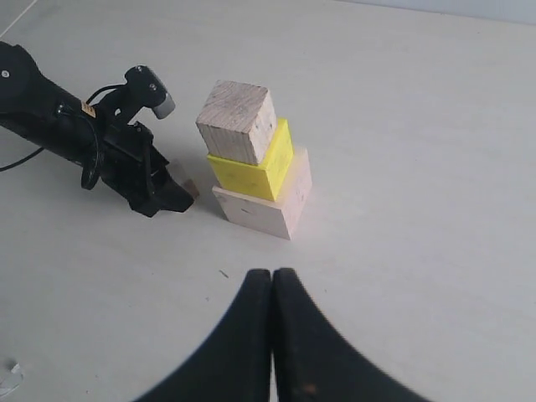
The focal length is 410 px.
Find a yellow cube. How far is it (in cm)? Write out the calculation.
Position in the image: (254, 180)
Opposite edges: (222, 187), (293, 151)
Apparent size = √((293 - 222)² + (187 - 151)²) = 80 px
True size ≈ 8.2 cm
Distance from the camera = focal length × true size / apparent size = 410 × 8.2 / 80 = 42.0 cm
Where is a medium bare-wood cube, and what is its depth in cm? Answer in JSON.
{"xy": [237, 121], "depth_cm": 33.2}
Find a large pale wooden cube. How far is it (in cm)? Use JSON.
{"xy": [276, 218], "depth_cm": 43.5}
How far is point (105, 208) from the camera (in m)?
0.550
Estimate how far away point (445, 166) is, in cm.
49.0
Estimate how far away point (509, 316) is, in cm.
39.6
